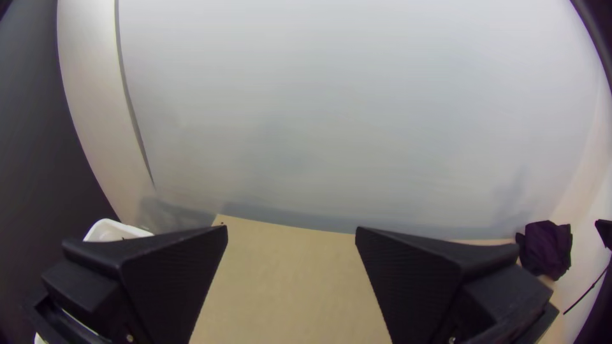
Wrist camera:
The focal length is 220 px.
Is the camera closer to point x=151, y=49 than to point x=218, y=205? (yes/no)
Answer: yes
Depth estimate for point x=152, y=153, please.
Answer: roughly 69.4 cm
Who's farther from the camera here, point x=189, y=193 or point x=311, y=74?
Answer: point x=189, y=193
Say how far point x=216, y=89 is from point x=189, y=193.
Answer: roughly 42.9 cm
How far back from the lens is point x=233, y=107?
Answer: roughly 52.6 cm
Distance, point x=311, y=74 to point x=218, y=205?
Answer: roughly 54.4 cm
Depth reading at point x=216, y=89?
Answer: roughly 50.6 cm
